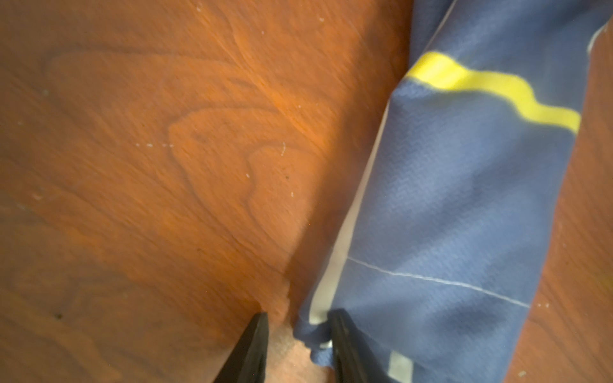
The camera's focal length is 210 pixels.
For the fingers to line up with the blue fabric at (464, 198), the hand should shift 0.063 meters right.
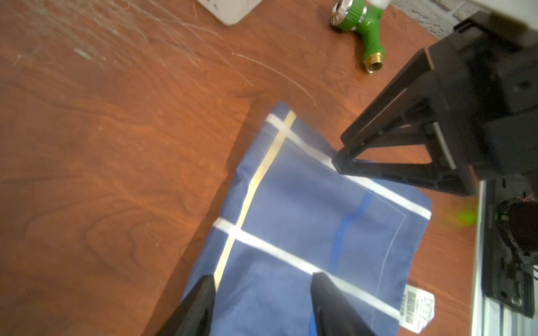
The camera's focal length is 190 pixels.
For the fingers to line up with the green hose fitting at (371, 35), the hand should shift 0.145 meters right.
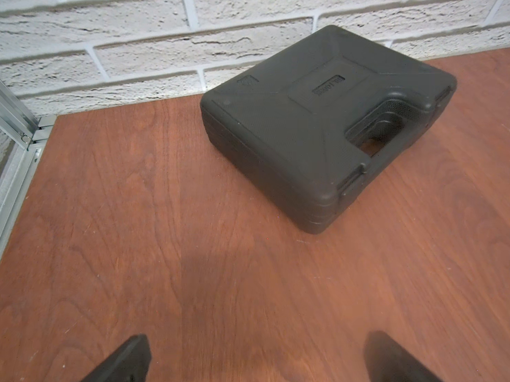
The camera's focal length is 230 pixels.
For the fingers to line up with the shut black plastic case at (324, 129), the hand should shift 0.061 meters right.
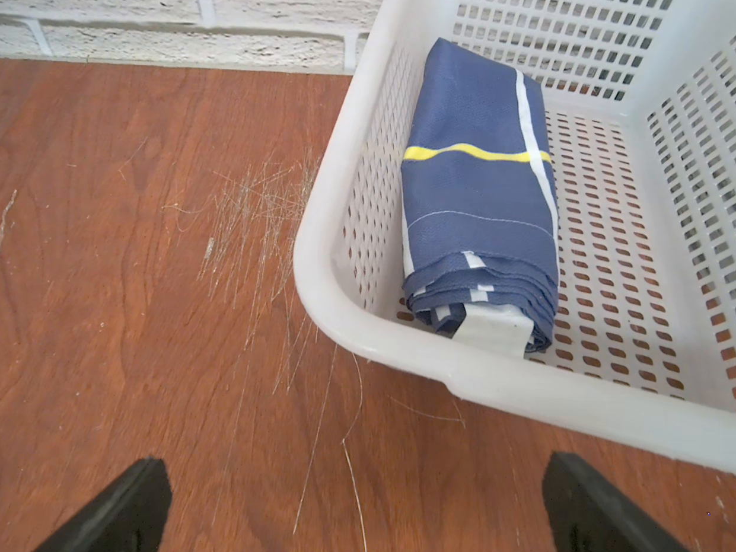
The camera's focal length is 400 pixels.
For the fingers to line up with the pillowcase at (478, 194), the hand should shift 0.065 meters right.
